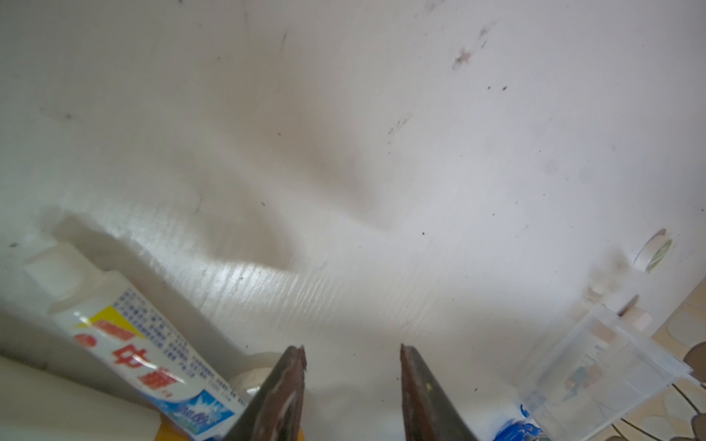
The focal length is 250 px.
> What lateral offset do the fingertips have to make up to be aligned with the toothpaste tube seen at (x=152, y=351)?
Left by 6.9 centimeters.
